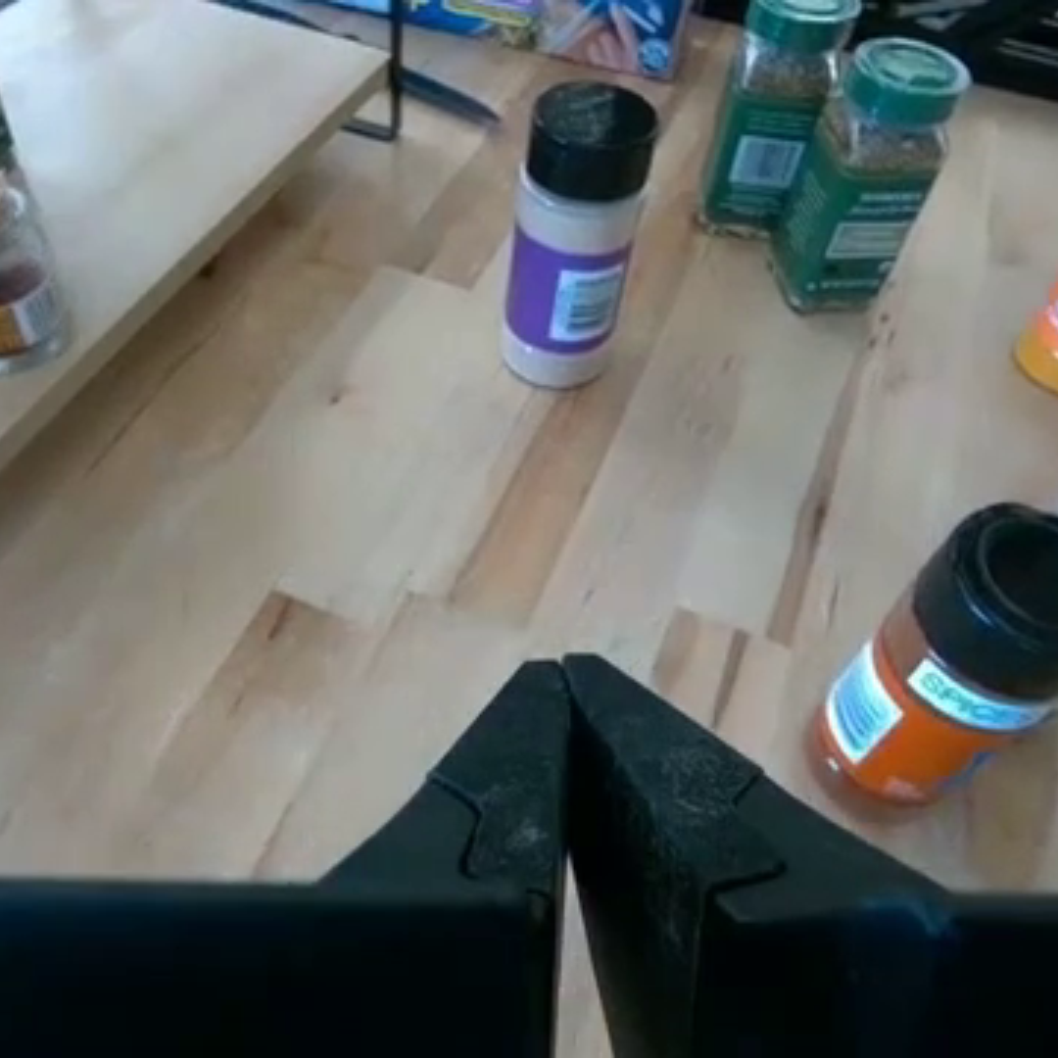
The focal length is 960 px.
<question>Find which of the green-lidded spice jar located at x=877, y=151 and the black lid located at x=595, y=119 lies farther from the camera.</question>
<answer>The farther one is the green-lidded spice jar.</answer>
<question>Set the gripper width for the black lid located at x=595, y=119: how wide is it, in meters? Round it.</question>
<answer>roughly 0.04 meters</answer>
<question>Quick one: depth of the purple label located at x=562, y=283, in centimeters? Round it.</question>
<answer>Approximately 36 centimeters.</answer>
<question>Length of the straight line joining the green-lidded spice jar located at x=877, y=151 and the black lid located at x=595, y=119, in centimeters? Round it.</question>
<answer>My estimate is 13 centimeters.</answer>
